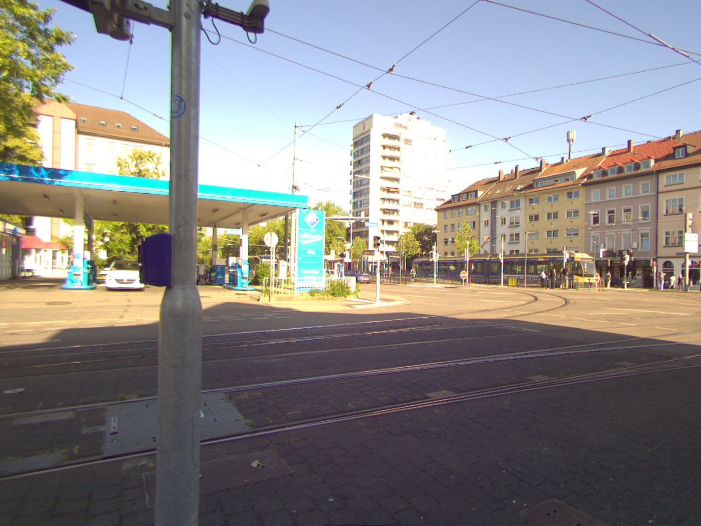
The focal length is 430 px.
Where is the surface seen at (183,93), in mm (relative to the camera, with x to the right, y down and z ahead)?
(-623, -611, 1650)

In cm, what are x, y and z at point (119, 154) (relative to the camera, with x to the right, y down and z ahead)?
(-2970, -1346, 5709)

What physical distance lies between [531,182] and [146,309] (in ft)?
225

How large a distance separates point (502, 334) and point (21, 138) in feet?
178

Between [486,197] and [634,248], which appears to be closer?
[634,248]

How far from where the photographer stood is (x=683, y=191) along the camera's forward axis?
50.4 metres

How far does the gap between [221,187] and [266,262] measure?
13847 millimetres

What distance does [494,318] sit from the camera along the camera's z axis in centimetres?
1150

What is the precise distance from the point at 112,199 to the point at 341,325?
19.4 meters

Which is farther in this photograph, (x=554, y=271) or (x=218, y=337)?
(x=554, y=271)

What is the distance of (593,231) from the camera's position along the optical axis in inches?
2382

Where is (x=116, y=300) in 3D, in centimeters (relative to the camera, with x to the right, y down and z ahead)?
(-857, 132, 1624)

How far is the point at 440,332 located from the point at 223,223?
3154 cm

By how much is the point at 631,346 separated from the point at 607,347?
615mm

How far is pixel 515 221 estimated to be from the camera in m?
72.9

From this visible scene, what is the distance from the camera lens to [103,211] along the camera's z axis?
30494 mm

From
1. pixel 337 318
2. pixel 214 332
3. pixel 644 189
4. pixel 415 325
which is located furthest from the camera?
pixel 644 189

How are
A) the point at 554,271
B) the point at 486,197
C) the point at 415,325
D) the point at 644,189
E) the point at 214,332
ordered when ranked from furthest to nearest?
1. the point at 486,197
2. the point at 644,189
3. the point at 554,271
4. the point at 415,325
5. the point at 214,332

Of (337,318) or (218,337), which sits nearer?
(218,337)

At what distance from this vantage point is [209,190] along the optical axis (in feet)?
72.1

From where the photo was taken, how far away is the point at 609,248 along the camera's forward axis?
190 ft

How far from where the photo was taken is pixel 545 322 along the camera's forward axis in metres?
10.8

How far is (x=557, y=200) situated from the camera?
65613 millimetres
